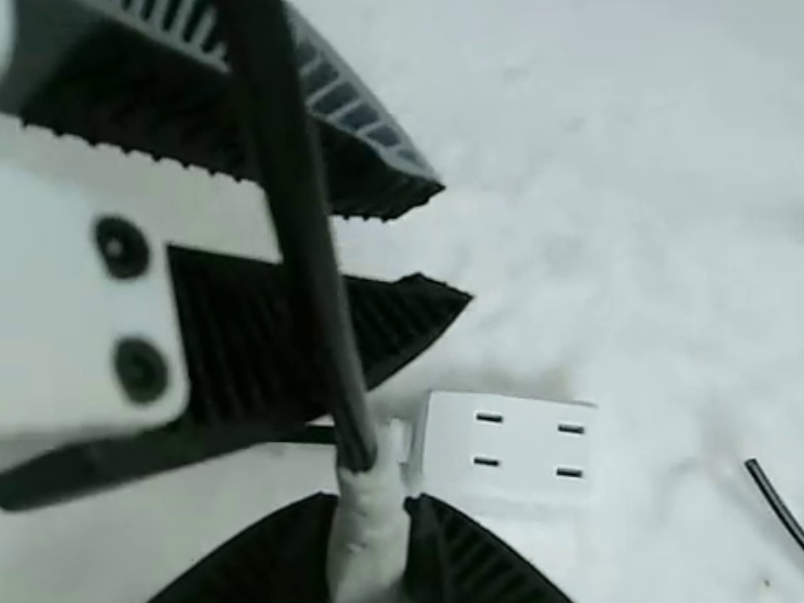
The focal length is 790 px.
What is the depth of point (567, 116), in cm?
26.3
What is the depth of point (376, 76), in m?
0.26
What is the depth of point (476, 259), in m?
0.24
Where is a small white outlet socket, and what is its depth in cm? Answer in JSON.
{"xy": [504, 462], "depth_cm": 21.8}
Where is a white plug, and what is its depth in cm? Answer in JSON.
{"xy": [364, 577], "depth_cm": 11.8}
